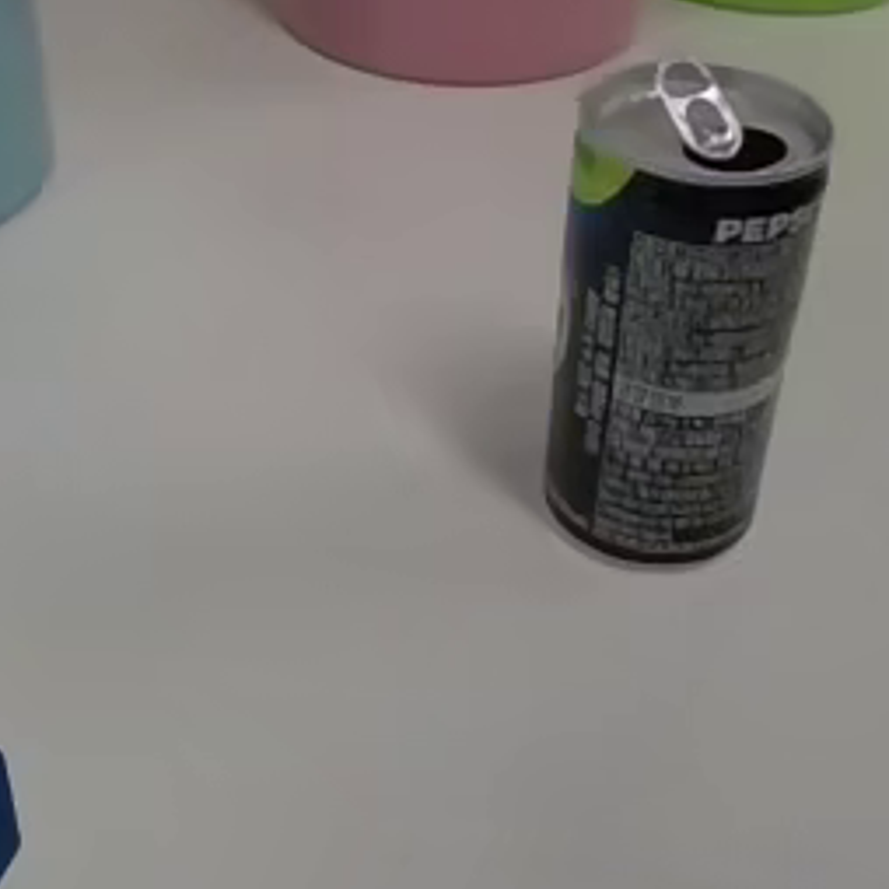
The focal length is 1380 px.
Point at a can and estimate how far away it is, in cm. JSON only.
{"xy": [691, 316], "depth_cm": 27.9}
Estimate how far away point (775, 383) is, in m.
0.301
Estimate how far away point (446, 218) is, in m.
0.442
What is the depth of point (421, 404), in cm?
36.6
